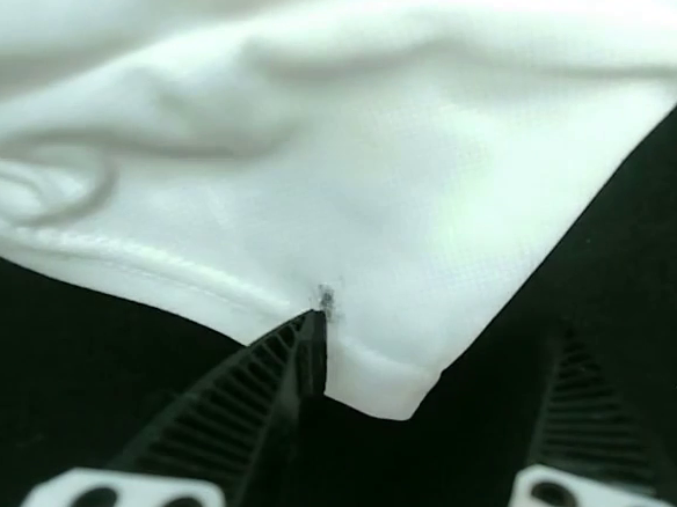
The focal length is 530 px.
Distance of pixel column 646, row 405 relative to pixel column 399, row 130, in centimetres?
Approx. 10.1 cm.
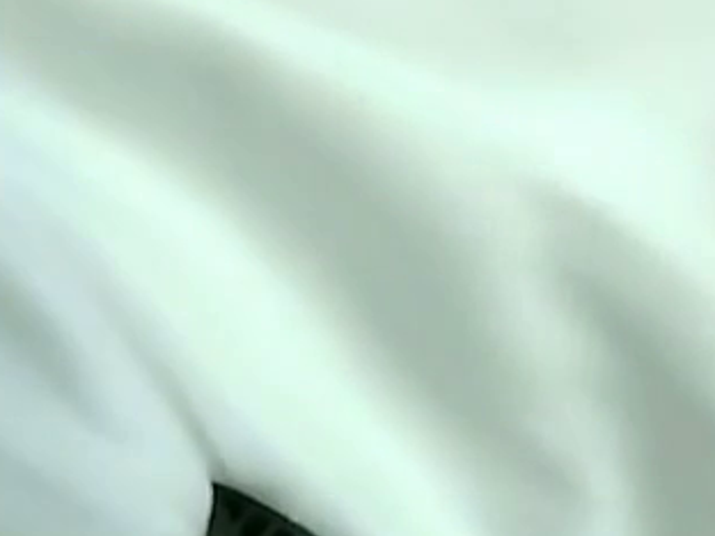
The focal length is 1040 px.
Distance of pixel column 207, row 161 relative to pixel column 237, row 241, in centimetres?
Approx. 1.1 cm.
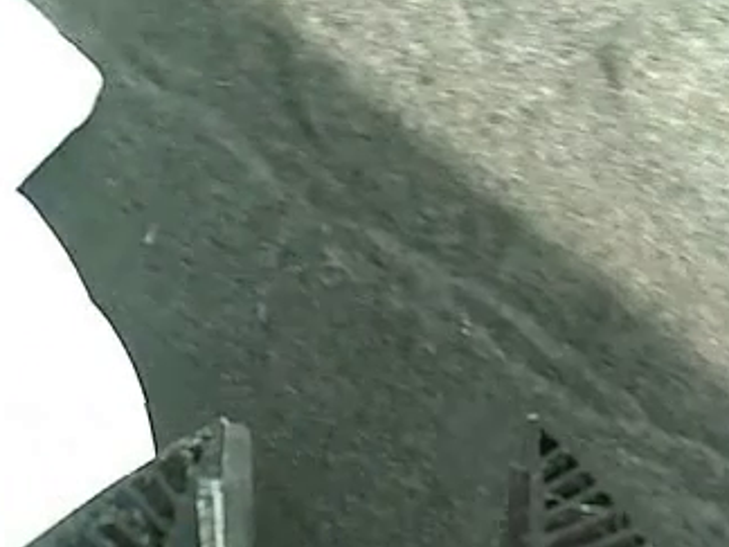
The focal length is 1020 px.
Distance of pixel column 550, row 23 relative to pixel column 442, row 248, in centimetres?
Approx. 4.6 cm.
